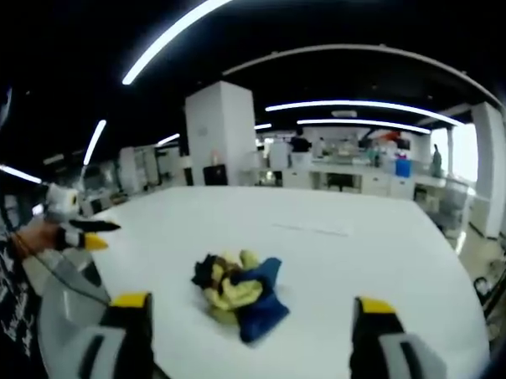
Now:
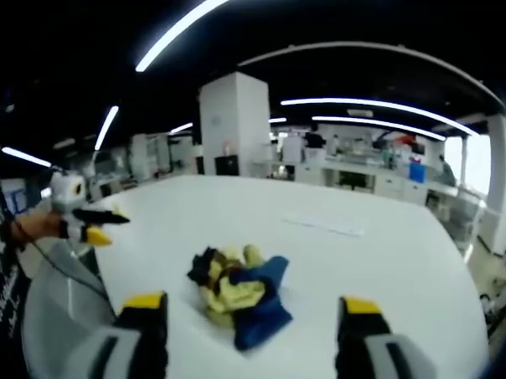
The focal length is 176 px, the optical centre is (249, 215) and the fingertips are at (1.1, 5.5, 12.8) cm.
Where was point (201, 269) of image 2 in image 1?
[203, 274]
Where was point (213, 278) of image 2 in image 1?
[216, 280]
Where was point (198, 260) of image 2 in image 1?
[199, 266]
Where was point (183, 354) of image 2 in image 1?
[192, 350]
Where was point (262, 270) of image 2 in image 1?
[258, 271]
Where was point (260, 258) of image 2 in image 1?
[256, 260]
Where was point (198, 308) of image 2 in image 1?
[201, 308]
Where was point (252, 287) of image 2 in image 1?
[251, 286]
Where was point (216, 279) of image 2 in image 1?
[219, 281]
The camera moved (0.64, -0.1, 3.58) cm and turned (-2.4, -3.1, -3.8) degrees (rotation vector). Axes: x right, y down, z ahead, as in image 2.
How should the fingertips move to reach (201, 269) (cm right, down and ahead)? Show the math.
Same point in image 1: (203, 274)
Lens distortion: small
Corrected for the turn = (203, 274) rotated by (2.4, 3.1, 3.8) degrees = (210, 262)
Disparity in x = 210 - 201 = 9 px, too small to triangulate
Estimated depth: about 29.6 cm
Right of the camera: about -8.6 cm
Down from the camera: about 9.8 cm
From the fingertips = (right, down, depth) - fingertips = (-8.6, 9.8, 29.6) - (1.1, 5.5, 12.8) = (-9.7, 4.3, 16.8) cm
Would closing now pinch that exact spot? no
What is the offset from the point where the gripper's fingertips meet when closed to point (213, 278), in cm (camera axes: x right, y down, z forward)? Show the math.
Same point in image 1: (216, 280)
Lens distortion: small
Corrected for the turn = (216, 280) rotated by (2.4, 3.1, 3.8) degrees = (222, 269)
Disparity in x = 222 - 213 = 9 px, too small to triangulate
Estimated depth: about 25.7 cm
Right of the camera: about -5.6 cm
Down from the camera: about 9.8 cm
From the fingertips = (right, down, depth) - fingertips = (-5.6, 9.8, 25.7) - (1.1, 5.5, 12.8) = (-6.7, 4.3, 12.9) cm
Would closing now pinch that exact spot? no
